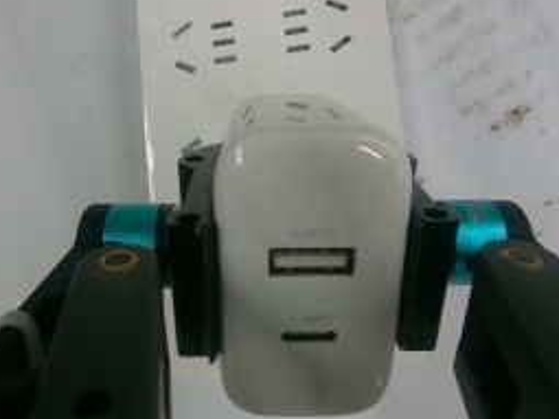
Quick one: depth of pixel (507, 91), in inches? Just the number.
7.2
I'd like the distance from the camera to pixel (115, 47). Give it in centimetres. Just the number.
19.9
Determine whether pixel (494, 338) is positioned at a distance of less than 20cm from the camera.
yep
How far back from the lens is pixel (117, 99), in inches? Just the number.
7.7
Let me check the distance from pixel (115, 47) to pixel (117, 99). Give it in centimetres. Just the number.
2.3
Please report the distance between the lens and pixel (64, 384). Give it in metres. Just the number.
0.052
